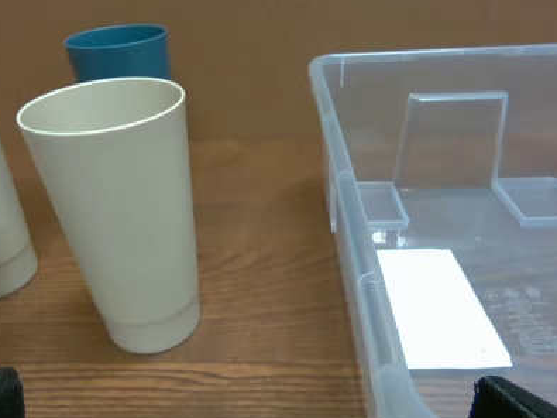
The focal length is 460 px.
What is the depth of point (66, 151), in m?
0.219
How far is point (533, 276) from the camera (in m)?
0.352
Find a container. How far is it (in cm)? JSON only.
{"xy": [477, 146], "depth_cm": 43.4}
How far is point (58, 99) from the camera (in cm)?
27.0
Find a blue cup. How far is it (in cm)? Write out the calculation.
Location: (119, 51)
Edges: (68, 54), (167, 50)
Size in pixels = √((167 − 68)² + (54 − 50)²) = 99 px
Real size ≈ 8.1 cm
Distance from the camera = focal length × real size / size in pixels = 460 × 8.1 / 99 = 37.6 cm
